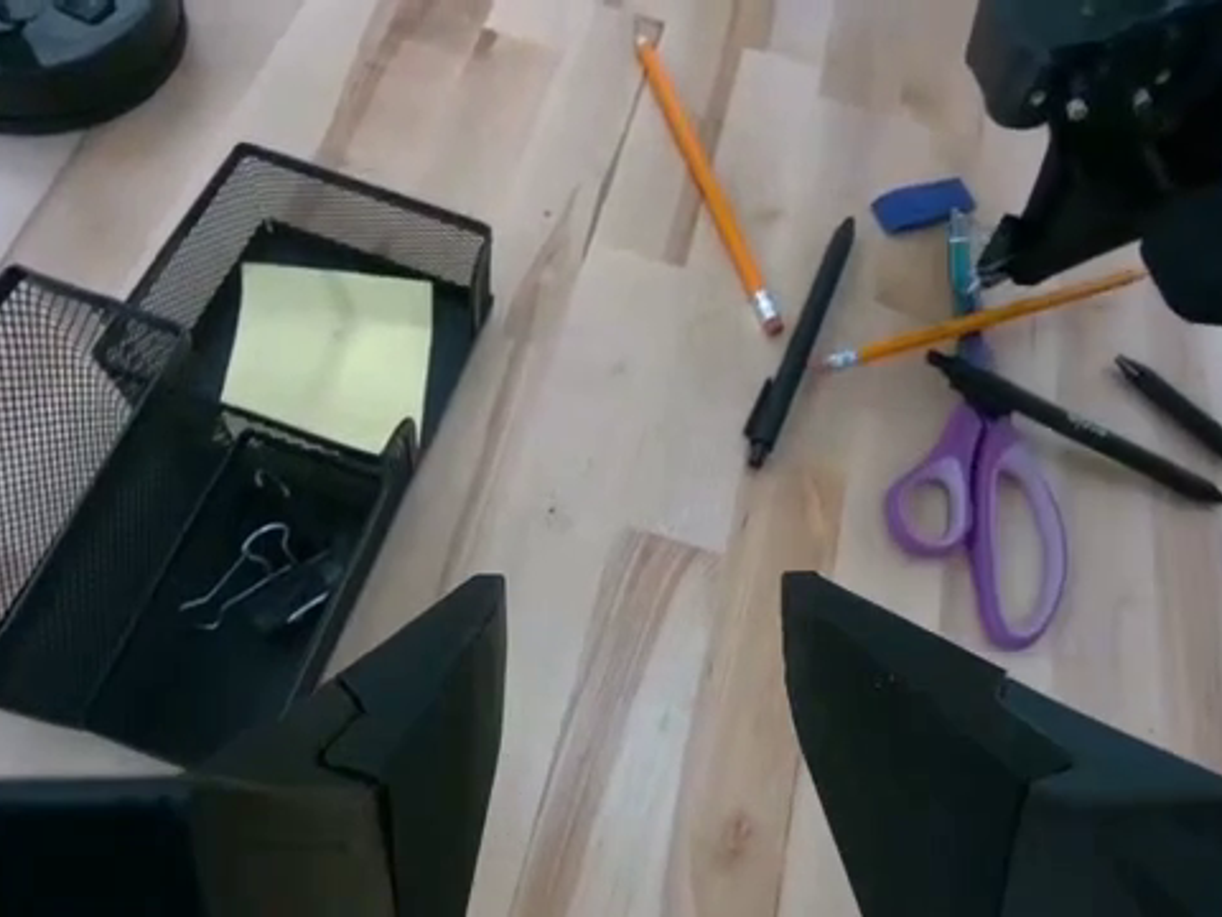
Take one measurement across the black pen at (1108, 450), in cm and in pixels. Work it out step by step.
True size ≈ 13.3 cm
Edge pixels: (931, 362), (1213, 503)
Apparent size = √((1213 - 931)² + (503 - 362)²) = 315 px
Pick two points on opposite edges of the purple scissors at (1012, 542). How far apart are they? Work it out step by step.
True size ≈ 7.5 cm
Edge pixels: (929, 454), (1060, 593)
Apparent size = √((1060 - 929)² + (593 - 454)²) = 191 px
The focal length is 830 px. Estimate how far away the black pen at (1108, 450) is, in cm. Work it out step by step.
Depth = focal length · true size / apparent size = 830 · 13.3 / 315 = 35.0 cm
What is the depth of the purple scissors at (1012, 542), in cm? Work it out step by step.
Depth = focal length · true size / apparent size = 830 · 7.5 / 191 = 32.6 cm
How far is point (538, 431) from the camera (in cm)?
33.1
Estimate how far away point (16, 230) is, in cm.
34.1
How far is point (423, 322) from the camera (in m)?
0.338
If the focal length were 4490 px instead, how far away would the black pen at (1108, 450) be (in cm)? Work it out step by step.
Depth = focal length · true size / apparent size = 4490 · 13.3 / 315 = 189.6 cm
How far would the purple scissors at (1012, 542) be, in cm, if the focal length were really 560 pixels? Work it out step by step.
Depth = focal length · true size / apparent size = 560 · 7.5 / 191 = 22.0 cm
